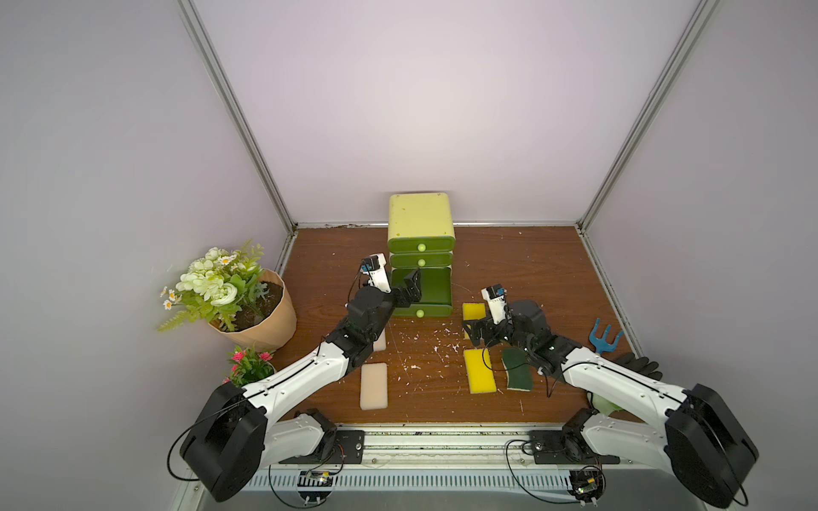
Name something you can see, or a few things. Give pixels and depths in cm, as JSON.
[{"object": "green middle drawer", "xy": [401, 259], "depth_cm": 97.0}, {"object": "tan paper flower pot", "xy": [267, 320], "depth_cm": 78.0}]
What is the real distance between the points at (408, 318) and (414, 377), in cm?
18.2
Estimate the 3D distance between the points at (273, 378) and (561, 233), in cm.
110.0
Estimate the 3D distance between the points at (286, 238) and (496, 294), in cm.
91.5
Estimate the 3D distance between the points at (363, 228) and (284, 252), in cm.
32.6
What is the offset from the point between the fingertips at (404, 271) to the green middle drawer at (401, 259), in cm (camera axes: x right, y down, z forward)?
-1.9, -2.6, 16.6
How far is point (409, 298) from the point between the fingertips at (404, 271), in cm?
9.8
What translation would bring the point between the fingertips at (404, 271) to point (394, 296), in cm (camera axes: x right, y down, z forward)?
-1.9, 5.2, -8.7
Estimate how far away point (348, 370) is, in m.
0.60
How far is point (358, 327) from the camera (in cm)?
61.6
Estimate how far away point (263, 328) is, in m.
0.78
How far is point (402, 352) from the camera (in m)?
0.90
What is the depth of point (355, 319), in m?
0.60
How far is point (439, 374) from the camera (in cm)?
86.3
